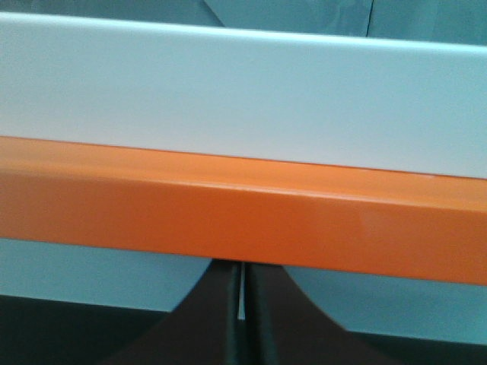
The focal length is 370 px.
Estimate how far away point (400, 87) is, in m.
0.104
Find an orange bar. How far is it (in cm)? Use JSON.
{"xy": [405, 224], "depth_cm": 9.2}
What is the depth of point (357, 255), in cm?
9.4
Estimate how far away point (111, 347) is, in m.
0.203
